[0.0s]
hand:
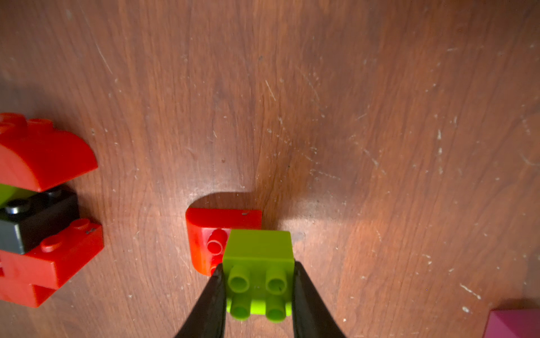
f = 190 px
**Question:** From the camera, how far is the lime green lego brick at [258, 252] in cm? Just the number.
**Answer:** 8.9

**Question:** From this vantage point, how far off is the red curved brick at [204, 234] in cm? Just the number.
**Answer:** 10.8

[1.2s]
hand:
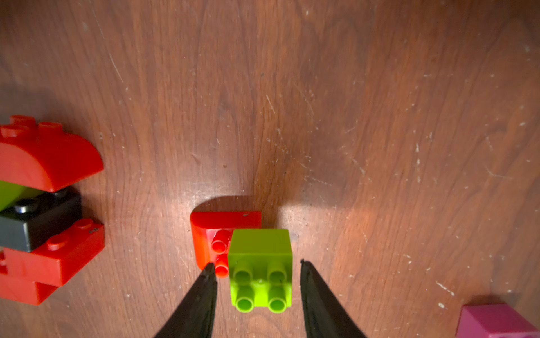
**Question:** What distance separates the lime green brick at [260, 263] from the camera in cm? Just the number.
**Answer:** 8.8

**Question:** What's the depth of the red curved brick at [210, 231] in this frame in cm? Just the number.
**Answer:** 11.4

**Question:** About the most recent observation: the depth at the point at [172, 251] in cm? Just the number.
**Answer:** 13.8

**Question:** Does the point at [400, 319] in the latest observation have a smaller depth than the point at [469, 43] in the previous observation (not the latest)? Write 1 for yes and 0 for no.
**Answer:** 0

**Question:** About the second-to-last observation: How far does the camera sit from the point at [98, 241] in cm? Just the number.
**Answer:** 12.8

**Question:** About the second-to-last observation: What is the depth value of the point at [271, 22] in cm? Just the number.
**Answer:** 9.1

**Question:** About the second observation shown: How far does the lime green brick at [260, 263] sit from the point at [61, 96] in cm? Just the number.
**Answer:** 14.1

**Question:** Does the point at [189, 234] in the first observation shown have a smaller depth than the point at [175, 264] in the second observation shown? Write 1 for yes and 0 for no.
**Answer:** 1

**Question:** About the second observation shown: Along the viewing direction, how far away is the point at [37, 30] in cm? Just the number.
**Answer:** 10.0

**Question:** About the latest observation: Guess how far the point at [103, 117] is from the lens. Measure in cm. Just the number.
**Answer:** 11.2

